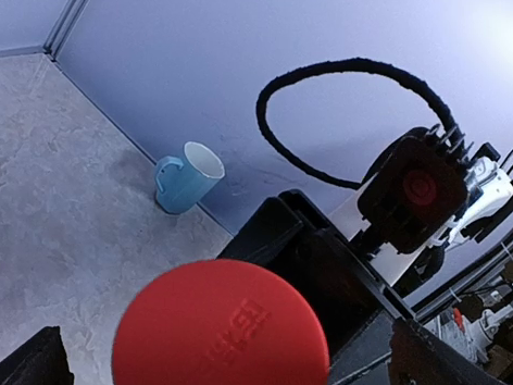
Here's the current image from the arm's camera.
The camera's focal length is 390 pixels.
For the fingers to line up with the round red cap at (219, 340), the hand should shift 0.1 in left.
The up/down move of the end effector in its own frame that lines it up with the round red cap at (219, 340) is 0.6 in up.
